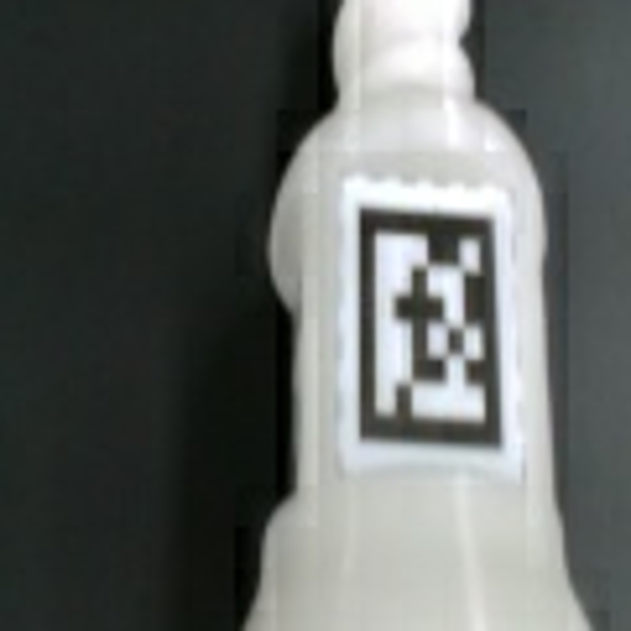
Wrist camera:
more distant: the spot at (7, 477) or the spot at (289, 607): spot at (7, 477)
the spot at (607, 200) vs the spot at (320, 132) nearer: spot at (320, 132)
the spot at (617, 414) distance from lens (inches): 6.3
